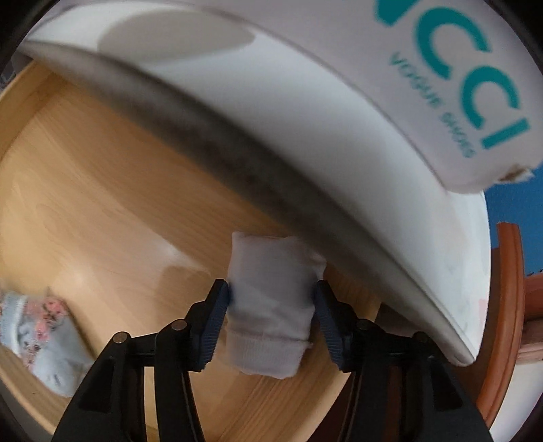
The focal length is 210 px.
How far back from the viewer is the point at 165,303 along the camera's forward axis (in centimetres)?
13.8

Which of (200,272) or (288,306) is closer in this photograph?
(288,306)

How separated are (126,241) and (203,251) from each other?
0.065 m

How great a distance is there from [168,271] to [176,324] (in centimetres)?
8.6

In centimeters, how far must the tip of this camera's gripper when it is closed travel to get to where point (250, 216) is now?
7.1

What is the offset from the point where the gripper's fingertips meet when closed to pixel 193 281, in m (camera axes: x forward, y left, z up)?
(0.019, 0.059, -0.001)

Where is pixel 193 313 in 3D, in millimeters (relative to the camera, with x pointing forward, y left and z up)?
(78, 32, -34)

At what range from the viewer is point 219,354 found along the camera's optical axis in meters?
0.141

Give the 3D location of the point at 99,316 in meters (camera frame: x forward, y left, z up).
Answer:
(0.114, 0.136, -0.067)

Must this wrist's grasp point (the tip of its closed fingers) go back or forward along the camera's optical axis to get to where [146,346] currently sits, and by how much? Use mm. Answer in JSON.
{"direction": "back", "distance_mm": 72}

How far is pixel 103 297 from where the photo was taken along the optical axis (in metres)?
0.120

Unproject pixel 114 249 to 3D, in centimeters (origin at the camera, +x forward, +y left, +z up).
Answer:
(13.1, 12.3, -1.4)

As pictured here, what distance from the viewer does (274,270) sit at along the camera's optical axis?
0.323 feet

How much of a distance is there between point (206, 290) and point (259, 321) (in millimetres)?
71

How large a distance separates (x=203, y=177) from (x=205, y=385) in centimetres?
17.6

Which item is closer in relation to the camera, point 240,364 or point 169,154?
point 240,364

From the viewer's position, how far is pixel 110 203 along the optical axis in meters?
0.134

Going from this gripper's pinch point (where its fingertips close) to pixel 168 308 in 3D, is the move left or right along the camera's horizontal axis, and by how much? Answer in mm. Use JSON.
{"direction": "left", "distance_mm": 78}

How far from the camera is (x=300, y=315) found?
9.5cm

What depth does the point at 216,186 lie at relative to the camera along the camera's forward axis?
17.1cm

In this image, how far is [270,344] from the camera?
0.092m

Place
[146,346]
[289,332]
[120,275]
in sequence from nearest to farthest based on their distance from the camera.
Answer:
[146,346] → [289,332] → [120,275]

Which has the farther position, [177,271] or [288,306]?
[177,271]

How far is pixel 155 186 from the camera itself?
152 millimetres

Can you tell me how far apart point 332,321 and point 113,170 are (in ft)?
0.640

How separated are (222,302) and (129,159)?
151 mm

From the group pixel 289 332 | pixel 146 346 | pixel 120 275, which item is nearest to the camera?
pixel 146 346
